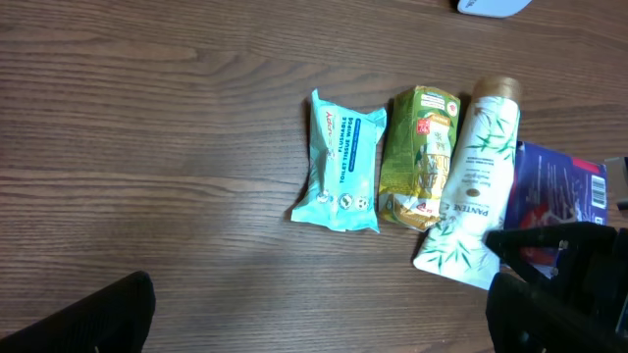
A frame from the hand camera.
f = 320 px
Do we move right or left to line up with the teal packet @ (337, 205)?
Right.
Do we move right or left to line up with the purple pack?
Right.
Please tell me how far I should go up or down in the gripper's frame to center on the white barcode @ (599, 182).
Down: 7.5 cm.
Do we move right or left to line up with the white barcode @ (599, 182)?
Right.
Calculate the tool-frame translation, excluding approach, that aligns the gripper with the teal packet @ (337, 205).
Right: 2.0 cm, down: 7.5 cm.
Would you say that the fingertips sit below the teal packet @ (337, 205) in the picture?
Yes.
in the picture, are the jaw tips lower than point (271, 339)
No.
